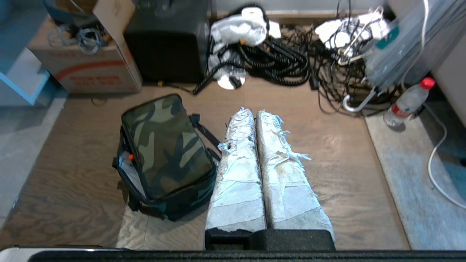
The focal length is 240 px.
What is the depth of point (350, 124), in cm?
87.0
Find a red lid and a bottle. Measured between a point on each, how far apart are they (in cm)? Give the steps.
Red lid: pixel (427, 83), depth ≈ 69.6 cm
Bottle: pixel (413, 97), depth ≈ 74.3 cm
Gap in the image plane ≈ 3.7 cm
Depth gap = 74.3 - 69.6 = 4.7 cm
Distance = sqrt(gap in the image plane^2 + depth gap^2) = sqrt(3.7^2 + 4.7^2) = 6.0 cm
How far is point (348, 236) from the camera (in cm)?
67.5
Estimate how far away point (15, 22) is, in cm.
103.8
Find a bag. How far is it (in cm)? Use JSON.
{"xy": [165, 166], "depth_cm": 62.1}
